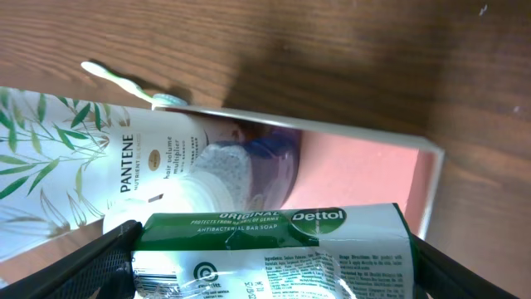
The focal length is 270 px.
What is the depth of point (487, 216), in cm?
19.7
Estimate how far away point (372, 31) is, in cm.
21.7
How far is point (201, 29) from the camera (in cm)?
28.7
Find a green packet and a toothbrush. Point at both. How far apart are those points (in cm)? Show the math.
Green packet: at (330, 252), depth ~ 7.1 cm
Toothbrush: at (163, 99), depth ~ 29.6 cm
Offset in the image plane ~ 15.2 cm
Depth offset = 29.6 - 7.1 = 22.5 cm
Total distance = sqrt(offset in the image plane**2 + depth offset**2) = sqrt(15.2**2 + 22.5**2) = 27.2 cm
